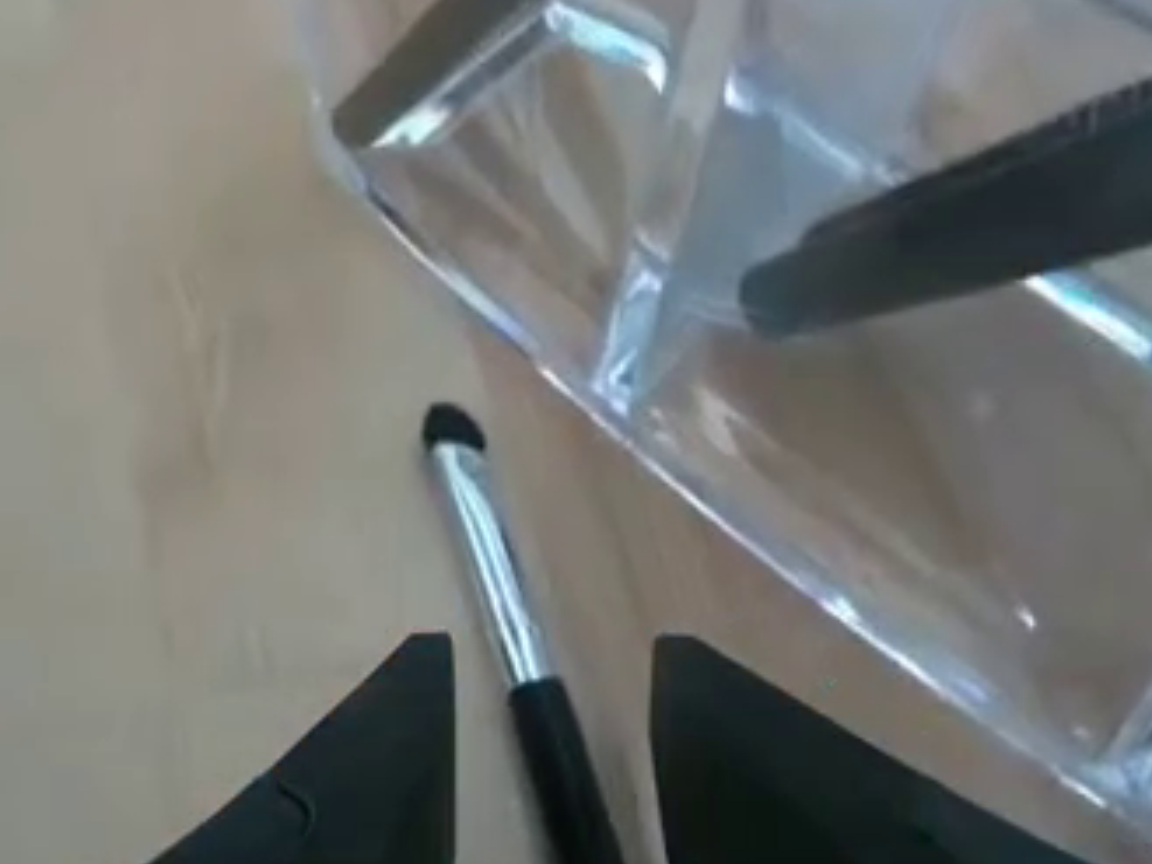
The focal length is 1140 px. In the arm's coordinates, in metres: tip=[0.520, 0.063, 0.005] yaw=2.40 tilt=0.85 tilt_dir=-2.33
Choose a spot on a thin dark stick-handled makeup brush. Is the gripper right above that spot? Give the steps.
Thin dark stick-handled makeup brush: pixel (554, 750)
Going straight down, the gripper lands at: (540, 712)
Gap right in the picture ~ 0.001 m
Gap up in the picture ~ -0.004 m
Picture right, in the arm's axes = (cos(yaw), sin(yaw)) = (cos(2.40), sin(2.40)) = (-0.737, 0.675)
Picture up, in the arm's axes = (-sin(yaw), cos(yaw)) = (-0.675, -0.737)
Move = gap right * picture right + gap up * picture up = 0.001 * (-0.737, 0.675) + (-0.004) * (-0.675, -0.737) = (0.002, 0.004) m
Target = tip + move = (0.520, 0.063) + (0.002, 0.004) = (0.522, 0.067) m
Length of the move = sqrt(0.002**2 + 0.004**2) = 0.004 m
Lined up (within 0.02 m)? 0.004 < 0.02, so yes
